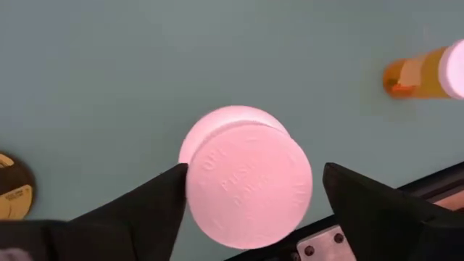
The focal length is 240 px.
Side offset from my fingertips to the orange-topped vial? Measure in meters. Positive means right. +0.145
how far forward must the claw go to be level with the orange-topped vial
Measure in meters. 0.097
